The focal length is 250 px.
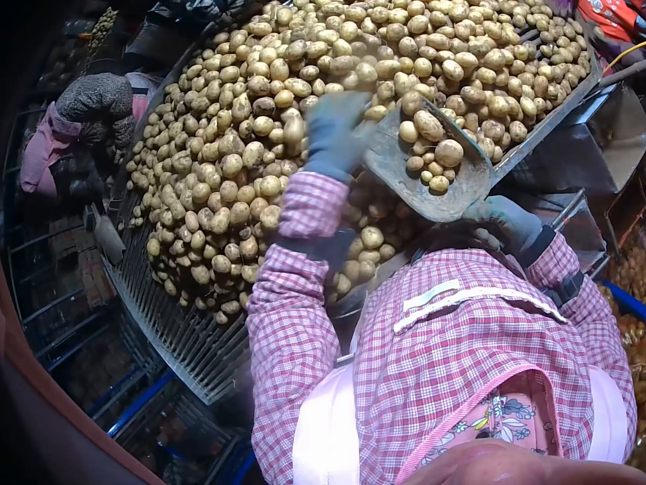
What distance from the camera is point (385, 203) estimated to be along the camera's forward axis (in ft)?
1.688

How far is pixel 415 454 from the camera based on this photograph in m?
0.111

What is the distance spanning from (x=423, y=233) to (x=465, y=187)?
5.32 inches

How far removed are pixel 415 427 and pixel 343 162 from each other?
1.065 feet

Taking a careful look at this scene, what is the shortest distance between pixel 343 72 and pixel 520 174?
109.3 centimetres

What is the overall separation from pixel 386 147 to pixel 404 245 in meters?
0.208

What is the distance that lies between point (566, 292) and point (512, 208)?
16.8 centimetres

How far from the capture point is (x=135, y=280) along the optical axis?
3.124 ft

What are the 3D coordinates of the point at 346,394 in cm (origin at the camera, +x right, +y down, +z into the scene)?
(1.7, 14.1, 20.0)

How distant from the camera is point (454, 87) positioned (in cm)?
43.3

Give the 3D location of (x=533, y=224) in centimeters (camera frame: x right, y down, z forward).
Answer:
(32.5, -3.5, 28.4)

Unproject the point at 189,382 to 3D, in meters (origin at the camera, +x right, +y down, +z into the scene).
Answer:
(-0.721, 0.689, 0.991)

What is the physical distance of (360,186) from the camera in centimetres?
53.8

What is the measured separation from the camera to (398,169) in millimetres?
451

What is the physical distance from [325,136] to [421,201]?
21.6 cm

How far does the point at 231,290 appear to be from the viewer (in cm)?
68.4

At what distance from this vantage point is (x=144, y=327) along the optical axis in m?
0.996

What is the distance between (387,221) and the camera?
1.705 feet
